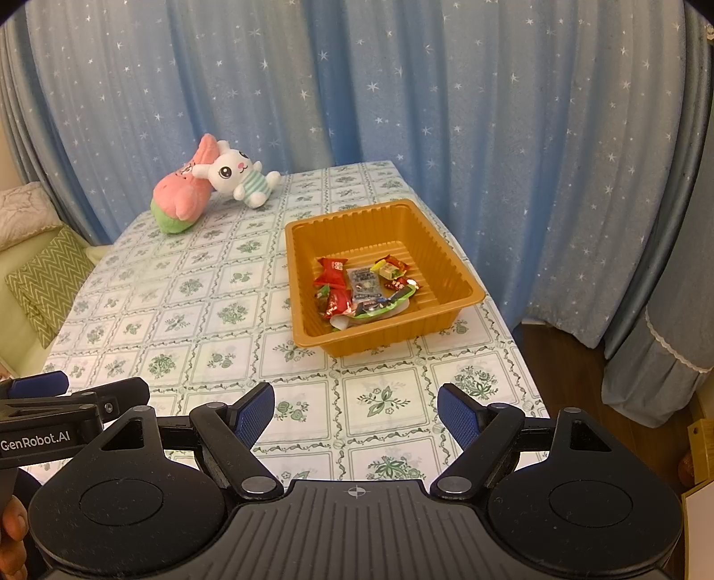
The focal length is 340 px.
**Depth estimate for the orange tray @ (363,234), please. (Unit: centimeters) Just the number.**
53.6

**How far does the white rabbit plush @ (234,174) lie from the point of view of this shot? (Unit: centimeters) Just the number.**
65.3

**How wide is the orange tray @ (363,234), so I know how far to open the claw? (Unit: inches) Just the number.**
8.2

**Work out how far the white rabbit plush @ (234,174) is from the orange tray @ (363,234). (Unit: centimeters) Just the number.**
34.5

